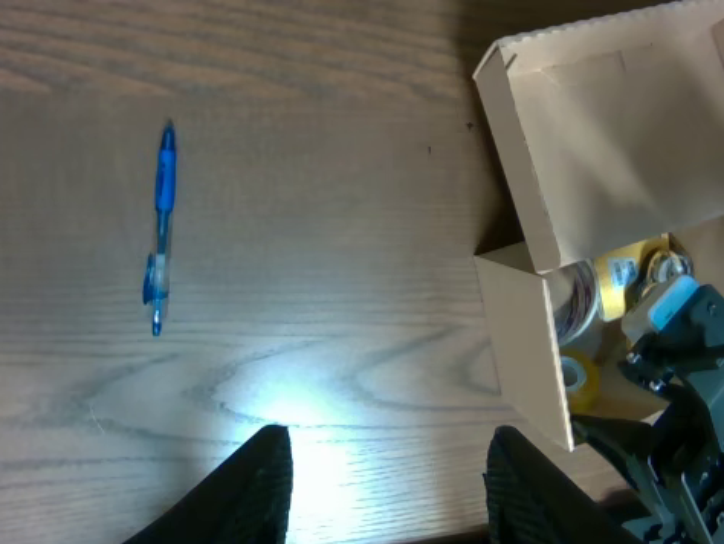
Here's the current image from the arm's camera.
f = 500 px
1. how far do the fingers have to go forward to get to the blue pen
Roughly 24.9 cm.
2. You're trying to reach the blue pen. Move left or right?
Left.
